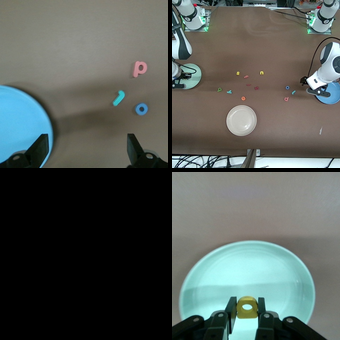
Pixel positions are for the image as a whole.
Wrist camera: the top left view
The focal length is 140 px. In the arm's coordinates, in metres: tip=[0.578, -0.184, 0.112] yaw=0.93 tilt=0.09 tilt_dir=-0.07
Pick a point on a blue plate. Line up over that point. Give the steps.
Blue plate: at (12, 119)
Going straight down, the gripper lands at: (88, 106)
Offset right in the image: about -0.155 m
Offset up in the image: about -0.020 m
Image right, in the arm's axes = (cos(yaw), sin(yaw)) = (cos(0.93), sin(0.93)) = (0.598, 0.802)
Image up, in the arm's axes = (-sin(yaw), cos(yaw)) = (-0.802, 0.598)
Move = offset right * image right + offset up * image up = -0.155 * (0.598, 0.802) + (-0.020) * (-0.802, 0.598) = (-0.077, -0.136) m
Target = tip + move = (0.578, -0.184) + (-0.077, -0.136) = (0.501, -0.320) m
Length of the move = sqrt((-0.077)^2 + (-0.136)^2) = 0.156 m
Lined up to begin with (within 0.02 m)? 0.156 >= 0.02, so no
